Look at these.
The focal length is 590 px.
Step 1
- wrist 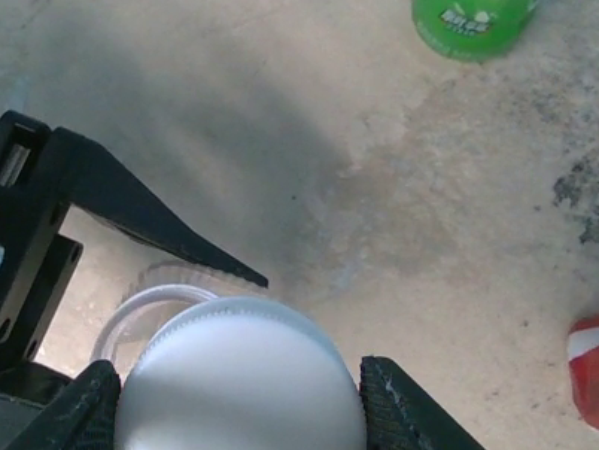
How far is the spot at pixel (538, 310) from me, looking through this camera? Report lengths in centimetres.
33.7 cm.
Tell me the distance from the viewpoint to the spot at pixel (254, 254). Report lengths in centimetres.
33.6 cm.
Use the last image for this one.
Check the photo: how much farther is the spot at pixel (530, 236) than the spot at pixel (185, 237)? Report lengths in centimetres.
15.4 cm.
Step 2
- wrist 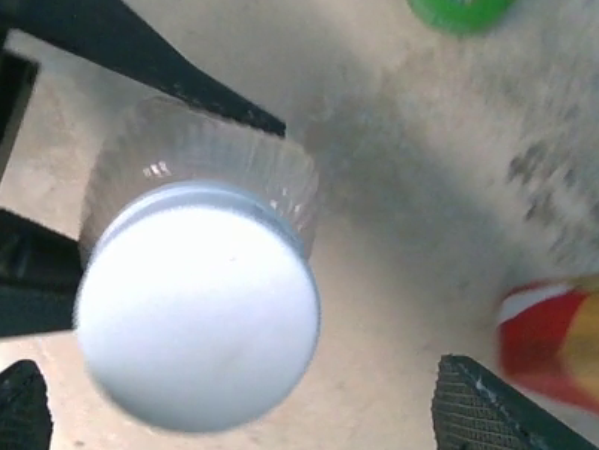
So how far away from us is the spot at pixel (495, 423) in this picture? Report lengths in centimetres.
7.8 cm.
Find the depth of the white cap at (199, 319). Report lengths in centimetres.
8.9 cm.
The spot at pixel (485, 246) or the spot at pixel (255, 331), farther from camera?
The spot at pixel (485, 246).
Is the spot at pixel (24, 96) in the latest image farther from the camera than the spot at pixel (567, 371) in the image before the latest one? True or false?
False.
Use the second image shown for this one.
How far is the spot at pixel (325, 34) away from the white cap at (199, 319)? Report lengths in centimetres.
30.1 cm.
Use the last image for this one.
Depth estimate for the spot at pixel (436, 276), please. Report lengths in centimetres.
34.1 cm.
